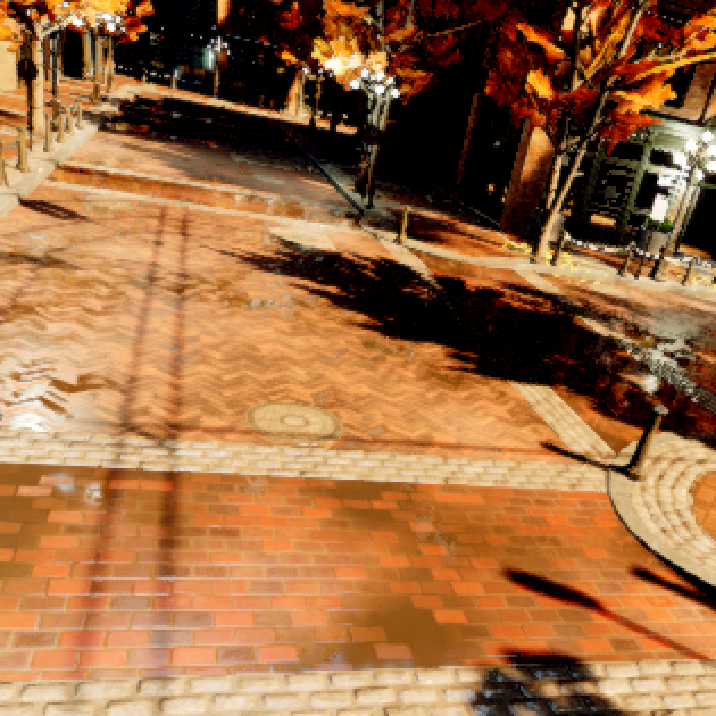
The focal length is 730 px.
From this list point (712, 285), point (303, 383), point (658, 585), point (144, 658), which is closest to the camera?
point (144, 658)

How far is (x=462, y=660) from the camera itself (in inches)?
182

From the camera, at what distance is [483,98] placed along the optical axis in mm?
26552

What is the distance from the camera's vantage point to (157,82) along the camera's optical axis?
61.5 metres

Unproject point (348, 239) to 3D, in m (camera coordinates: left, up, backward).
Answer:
(0.14, 2.58, -17.90)

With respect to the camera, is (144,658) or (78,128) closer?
(144,658)

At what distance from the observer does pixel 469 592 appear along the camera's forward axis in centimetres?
539

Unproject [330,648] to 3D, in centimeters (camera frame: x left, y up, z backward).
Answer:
(18, -193, -457)

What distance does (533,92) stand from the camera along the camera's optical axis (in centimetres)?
1770

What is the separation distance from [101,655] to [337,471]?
3.09m

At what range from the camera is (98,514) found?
5.66 metres

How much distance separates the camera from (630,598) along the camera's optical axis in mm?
5626

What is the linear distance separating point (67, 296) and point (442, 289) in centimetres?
712

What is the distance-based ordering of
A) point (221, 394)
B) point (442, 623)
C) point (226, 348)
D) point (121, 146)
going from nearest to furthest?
point (442, 623) → point (221, 394) → point (226, 348) → point (121, 146)

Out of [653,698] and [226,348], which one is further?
[226,348]

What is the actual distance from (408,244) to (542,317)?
17.0ft

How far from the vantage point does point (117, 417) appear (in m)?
7.31

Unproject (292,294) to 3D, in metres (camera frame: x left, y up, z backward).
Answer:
(1.05, 0.94, -12.60)

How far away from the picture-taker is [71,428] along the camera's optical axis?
22.8ft

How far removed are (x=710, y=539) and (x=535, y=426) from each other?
267cm

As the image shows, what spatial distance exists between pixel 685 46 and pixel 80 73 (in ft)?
127

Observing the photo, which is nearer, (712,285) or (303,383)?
(303,383)

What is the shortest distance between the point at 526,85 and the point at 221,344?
11233 mm
